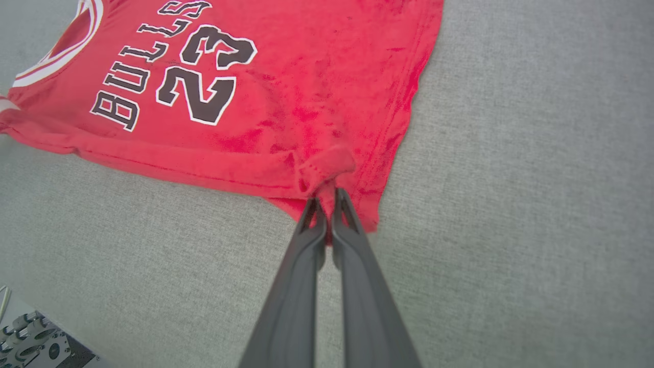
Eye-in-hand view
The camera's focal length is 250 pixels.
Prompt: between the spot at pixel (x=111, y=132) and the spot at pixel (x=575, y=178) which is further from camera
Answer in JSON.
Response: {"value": "spot at pixel (x=111, y=132)"}

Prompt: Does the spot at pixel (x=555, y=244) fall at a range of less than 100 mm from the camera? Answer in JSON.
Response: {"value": false}

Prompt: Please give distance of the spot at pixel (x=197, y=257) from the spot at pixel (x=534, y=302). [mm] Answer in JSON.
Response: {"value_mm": 213}

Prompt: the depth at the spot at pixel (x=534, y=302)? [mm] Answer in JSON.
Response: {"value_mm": 136}

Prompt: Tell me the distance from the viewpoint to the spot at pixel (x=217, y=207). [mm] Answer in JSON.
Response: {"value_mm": 183}

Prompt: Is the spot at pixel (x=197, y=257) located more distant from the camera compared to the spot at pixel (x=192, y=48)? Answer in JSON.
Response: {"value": false}

